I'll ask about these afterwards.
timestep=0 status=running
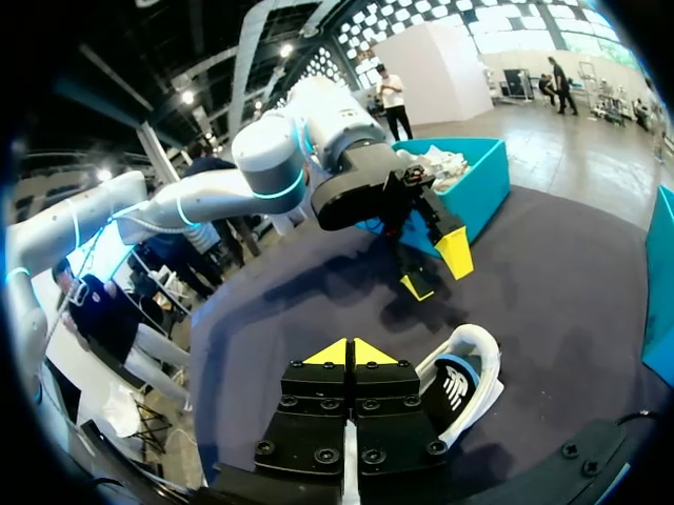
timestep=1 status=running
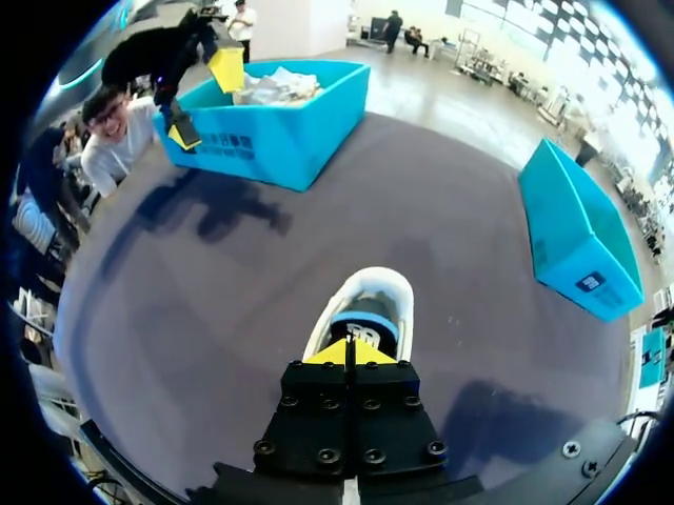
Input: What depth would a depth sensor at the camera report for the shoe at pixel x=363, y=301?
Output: ~14.4 centimeters.
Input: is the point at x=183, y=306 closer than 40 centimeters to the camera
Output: Yes.
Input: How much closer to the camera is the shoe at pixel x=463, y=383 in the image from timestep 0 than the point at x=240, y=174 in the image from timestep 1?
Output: 15.3 centimeters.
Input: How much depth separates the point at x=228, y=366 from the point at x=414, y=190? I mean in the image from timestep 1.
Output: ~13.9 centimeters.
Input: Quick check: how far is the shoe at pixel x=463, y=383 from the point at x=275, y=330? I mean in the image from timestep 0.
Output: ~37.9 centimeters.
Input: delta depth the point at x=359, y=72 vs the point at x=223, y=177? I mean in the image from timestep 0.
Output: ~423.6 centimeters.
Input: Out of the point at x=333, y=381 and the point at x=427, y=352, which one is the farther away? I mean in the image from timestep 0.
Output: The point at x=427, y=352.
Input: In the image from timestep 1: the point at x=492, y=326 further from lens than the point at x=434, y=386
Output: Yes.
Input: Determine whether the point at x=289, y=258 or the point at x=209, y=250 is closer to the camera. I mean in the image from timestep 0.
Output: The point at x=289, y=258.
